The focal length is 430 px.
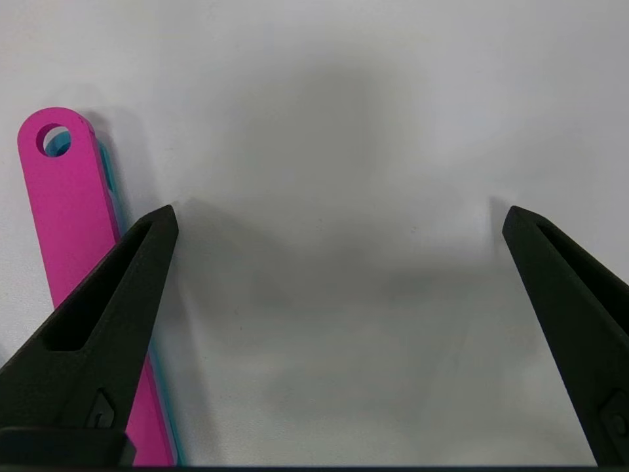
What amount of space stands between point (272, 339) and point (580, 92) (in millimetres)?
129

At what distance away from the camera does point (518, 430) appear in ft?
0.427

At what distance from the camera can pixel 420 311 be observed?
0.430 ft

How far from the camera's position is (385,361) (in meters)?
0.129

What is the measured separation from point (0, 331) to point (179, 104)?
3.29 inches

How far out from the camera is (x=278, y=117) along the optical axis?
0.436ft

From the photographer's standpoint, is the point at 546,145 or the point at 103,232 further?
the point at 546,145

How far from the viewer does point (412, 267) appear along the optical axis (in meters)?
0.132

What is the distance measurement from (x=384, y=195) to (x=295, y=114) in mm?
37

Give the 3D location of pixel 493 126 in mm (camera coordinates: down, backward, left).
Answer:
(-35, -139, -58)

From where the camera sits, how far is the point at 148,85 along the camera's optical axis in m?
0.130

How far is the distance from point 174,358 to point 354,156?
0.081 m

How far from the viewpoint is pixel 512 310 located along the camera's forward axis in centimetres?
13.4

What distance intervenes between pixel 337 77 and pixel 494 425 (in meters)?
0.119

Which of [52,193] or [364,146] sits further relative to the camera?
[364,146]

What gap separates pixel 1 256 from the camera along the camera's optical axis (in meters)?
0.121

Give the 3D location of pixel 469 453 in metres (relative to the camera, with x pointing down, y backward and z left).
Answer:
(0.066, -0.128, -0.047)

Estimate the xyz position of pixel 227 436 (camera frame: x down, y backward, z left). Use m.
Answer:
(0.058, -0.122, 0.025)

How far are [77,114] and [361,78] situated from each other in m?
0.084

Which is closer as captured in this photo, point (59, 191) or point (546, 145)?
point (59, 191)

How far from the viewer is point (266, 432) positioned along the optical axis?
0.123 metres
